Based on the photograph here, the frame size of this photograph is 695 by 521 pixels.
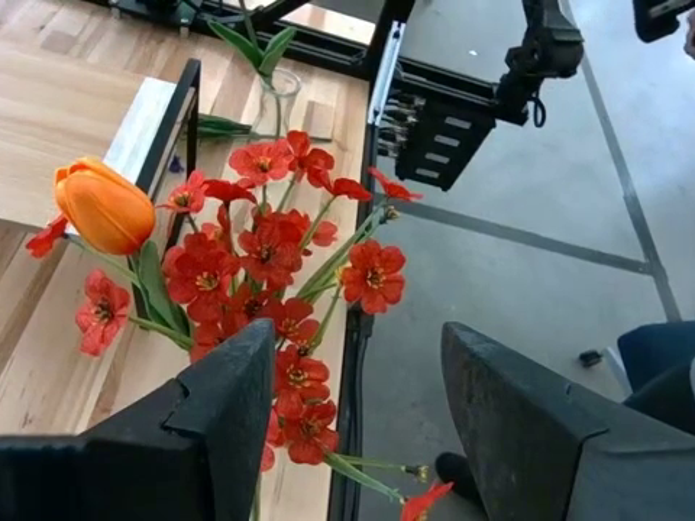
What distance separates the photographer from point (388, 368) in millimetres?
1433

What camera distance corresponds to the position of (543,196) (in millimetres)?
2060

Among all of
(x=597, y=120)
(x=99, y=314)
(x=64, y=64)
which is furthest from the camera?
(x=597, y=120)

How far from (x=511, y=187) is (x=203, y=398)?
211.8 cm

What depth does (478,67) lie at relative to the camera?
2360mm

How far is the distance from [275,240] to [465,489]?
127.8 cm

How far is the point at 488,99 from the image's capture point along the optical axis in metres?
0.814

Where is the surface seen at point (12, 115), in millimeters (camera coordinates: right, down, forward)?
(-284, -123, 379)

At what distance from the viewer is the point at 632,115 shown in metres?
2.634

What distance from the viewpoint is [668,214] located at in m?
2.235

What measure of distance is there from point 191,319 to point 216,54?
637 millimetres

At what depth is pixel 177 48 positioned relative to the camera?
27.86 inches

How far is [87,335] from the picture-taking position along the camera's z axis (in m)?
0.194

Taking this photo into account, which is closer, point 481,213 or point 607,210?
point 481,213

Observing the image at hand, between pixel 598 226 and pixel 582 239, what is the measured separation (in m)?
0.140

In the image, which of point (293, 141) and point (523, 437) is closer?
point (523, 437)

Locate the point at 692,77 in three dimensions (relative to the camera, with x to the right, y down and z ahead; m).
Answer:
(2.192, -1.164, 3.087)

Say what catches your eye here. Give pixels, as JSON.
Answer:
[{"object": "clear glass vase", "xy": [277, 99]}]
